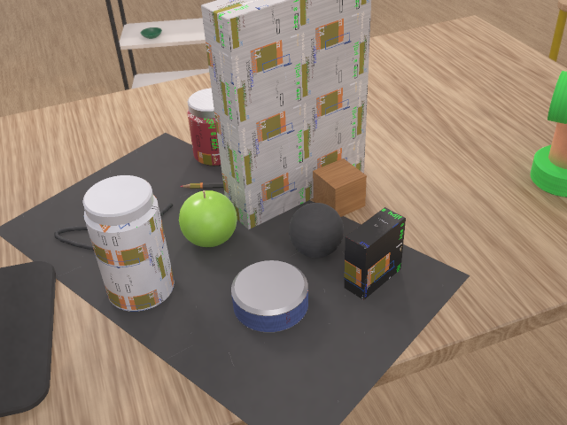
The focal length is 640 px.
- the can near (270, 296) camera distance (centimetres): 69.3
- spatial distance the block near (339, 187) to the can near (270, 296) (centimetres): 19.4
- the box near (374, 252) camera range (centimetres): 69.8
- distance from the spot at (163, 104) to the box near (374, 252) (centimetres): 56.6
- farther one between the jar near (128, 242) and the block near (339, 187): block
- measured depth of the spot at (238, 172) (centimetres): 78.8
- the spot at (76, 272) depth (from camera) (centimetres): 78.7
